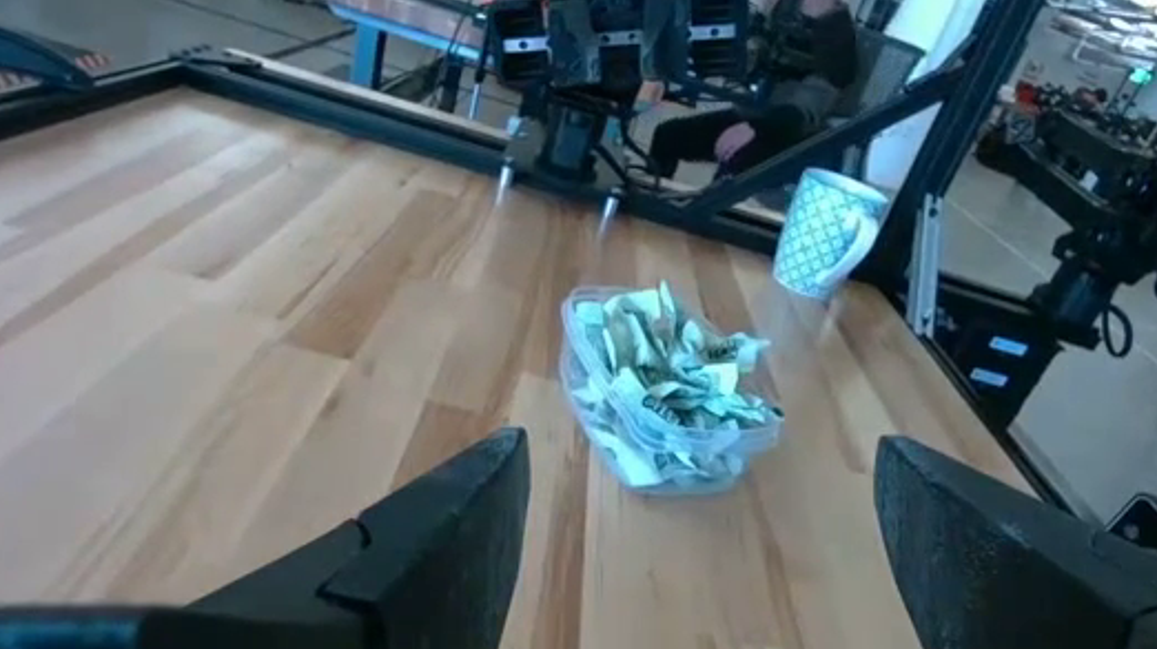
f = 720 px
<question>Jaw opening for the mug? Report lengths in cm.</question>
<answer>8.0cm.</answer>
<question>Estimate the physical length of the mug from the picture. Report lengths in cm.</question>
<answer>11.3cm.</answer>
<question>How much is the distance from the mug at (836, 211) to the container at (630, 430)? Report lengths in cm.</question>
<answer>37.1cm.</answer>
